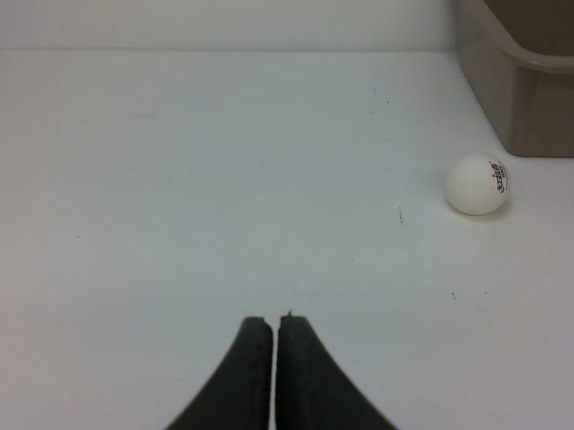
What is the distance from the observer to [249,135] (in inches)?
17.02

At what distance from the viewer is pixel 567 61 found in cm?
33.9

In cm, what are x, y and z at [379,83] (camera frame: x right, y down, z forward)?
(8.6, -12.2, 50.8)

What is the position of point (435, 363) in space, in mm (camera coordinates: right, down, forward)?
(75, 75, 275)

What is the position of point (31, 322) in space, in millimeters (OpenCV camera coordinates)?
(-135, 57, 281)

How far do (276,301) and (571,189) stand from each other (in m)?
0.23

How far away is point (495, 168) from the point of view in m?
0.34

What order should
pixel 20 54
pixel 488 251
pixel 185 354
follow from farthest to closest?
pixel 20 54 → pixel 488 251 → pixel 185 354

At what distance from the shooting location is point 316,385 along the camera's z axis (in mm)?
86

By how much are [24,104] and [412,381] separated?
385 mm

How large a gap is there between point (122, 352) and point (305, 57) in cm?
37.3

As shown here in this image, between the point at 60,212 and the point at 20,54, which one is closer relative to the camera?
the point at 60,212

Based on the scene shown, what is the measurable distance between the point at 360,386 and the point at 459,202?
151 mm

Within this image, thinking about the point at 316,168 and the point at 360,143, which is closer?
the point at 316,168

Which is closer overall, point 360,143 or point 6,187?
point 6,187

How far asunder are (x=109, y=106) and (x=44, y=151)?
77 mm

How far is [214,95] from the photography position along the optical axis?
18.85 inches

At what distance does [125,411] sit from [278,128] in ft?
0.86

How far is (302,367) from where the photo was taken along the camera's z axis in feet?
0.30

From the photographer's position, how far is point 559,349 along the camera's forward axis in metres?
0.28

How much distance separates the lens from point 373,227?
353 mm

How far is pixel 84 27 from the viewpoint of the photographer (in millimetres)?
534

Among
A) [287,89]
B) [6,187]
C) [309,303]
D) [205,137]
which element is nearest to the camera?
[309,303]
